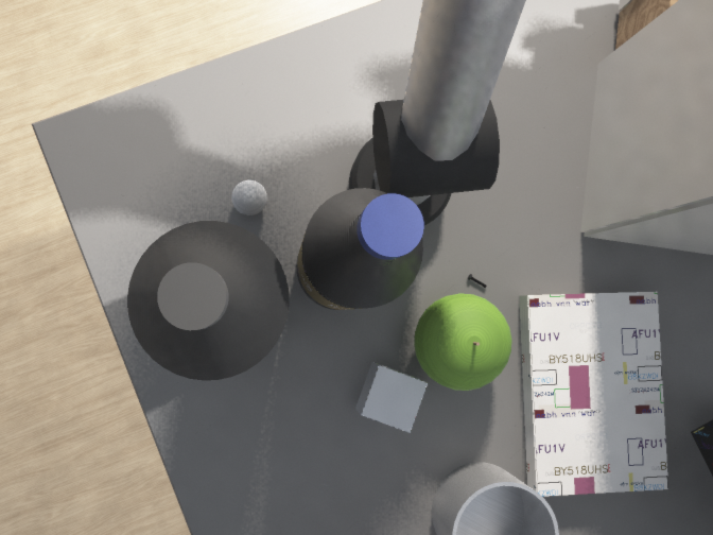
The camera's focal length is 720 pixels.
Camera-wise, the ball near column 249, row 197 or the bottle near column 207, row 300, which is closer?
bottle
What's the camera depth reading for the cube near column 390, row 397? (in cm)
59.0
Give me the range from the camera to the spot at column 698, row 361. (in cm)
66.6
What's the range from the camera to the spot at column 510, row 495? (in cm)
63.5
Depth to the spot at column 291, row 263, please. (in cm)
63.2
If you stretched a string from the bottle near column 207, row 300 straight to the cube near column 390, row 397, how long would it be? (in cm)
30.4
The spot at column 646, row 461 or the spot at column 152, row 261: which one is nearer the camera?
spot at column 152, row 261
